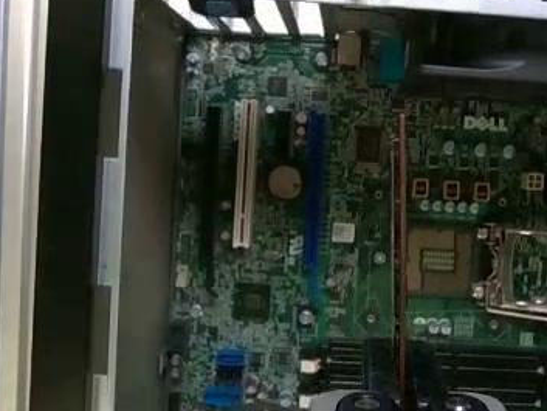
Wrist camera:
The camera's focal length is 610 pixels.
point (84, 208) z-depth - 22.1 centimeters
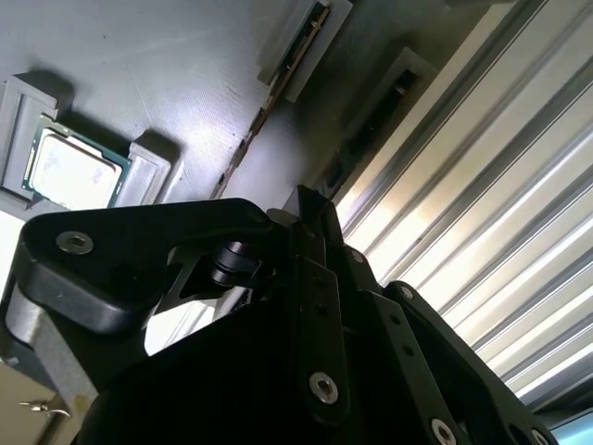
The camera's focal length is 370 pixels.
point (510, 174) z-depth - 16.9 centimeters
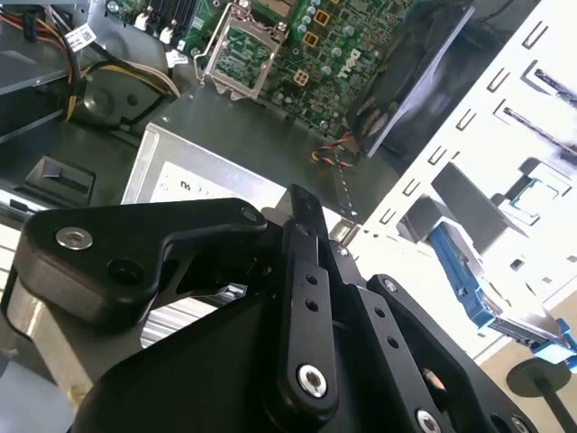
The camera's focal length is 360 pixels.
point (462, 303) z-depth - 29.7 centimeters
